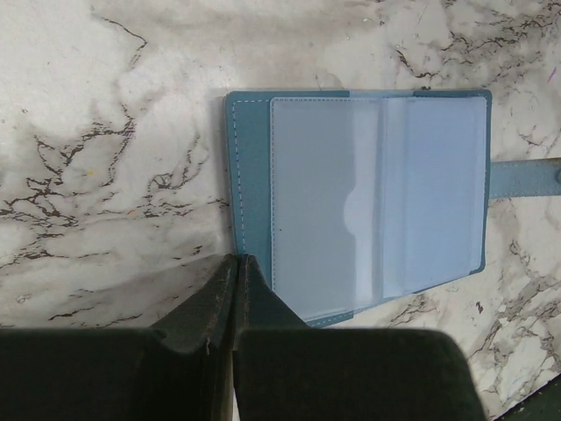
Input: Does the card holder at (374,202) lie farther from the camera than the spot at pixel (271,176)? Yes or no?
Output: yes
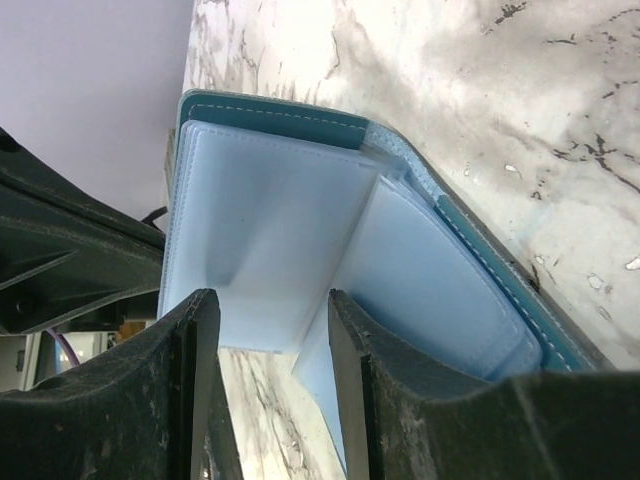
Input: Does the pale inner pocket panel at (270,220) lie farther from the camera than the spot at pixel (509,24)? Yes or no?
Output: yes
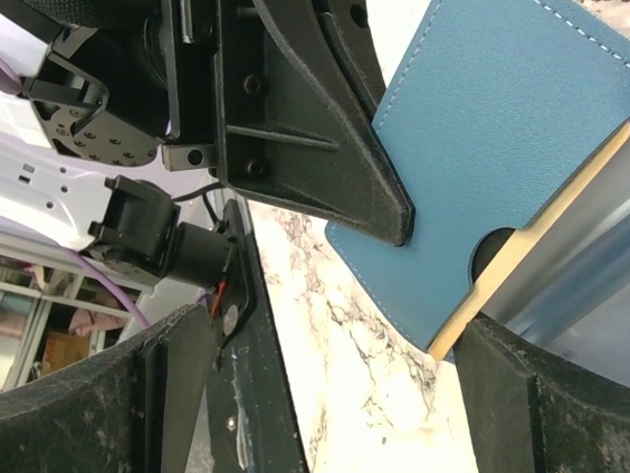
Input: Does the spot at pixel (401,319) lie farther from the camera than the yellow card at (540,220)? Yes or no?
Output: yes
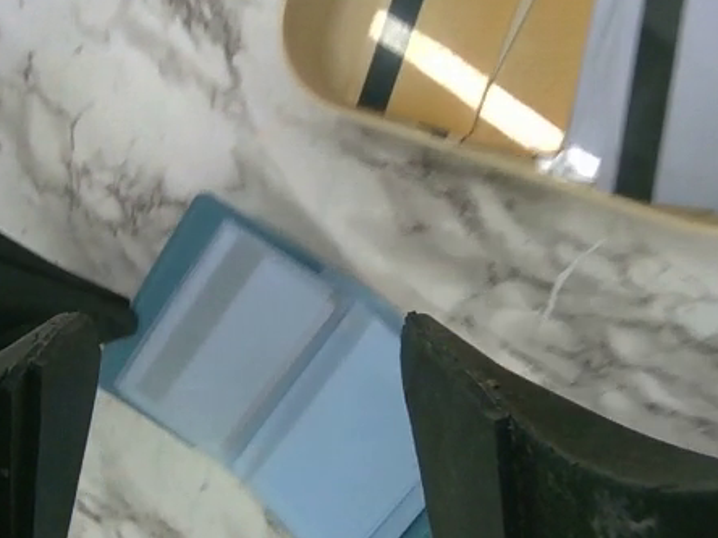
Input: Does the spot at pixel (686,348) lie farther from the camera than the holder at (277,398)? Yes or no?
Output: no
